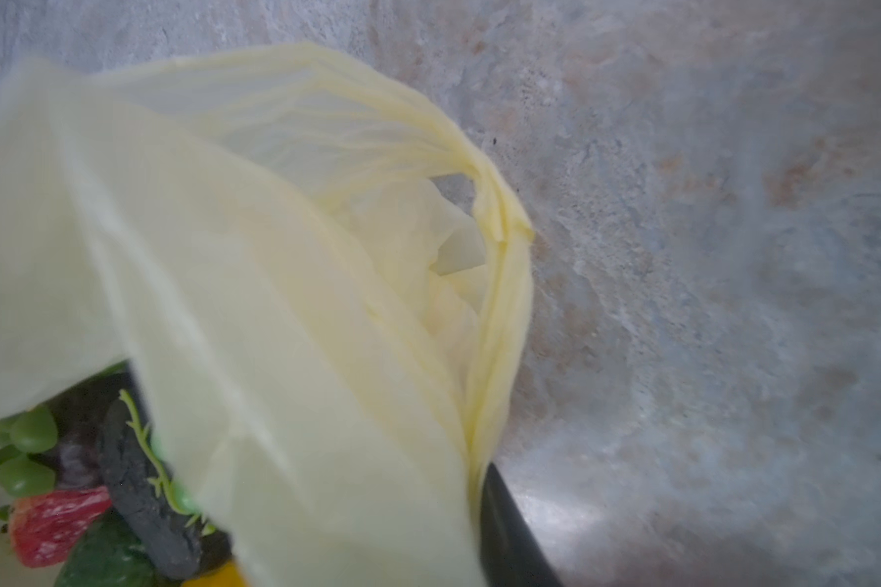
How far does the TCP still need to travel forward to reach the level of the strawberry seen at (50, 519) (meters)? -> 0.041 m
Could you tell me the side and height adjustment to line the gripper up with the strawberry seen at (50, 519) (meters)? -> left: 0.205 m and down: 0.090 m
